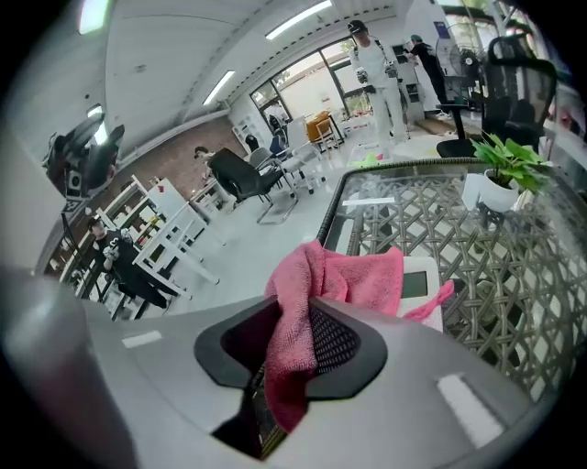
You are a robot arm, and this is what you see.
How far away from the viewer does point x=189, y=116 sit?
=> about 2.57 meters
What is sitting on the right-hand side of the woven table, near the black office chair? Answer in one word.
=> Plant
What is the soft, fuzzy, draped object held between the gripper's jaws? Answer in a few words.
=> A cloth
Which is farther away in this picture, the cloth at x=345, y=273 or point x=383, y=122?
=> point x=383, y=122
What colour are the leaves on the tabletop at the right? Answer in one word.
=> Green
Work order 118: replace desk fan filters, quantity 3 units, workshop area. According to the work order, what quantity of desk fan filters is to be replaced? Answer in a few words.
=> 3 units
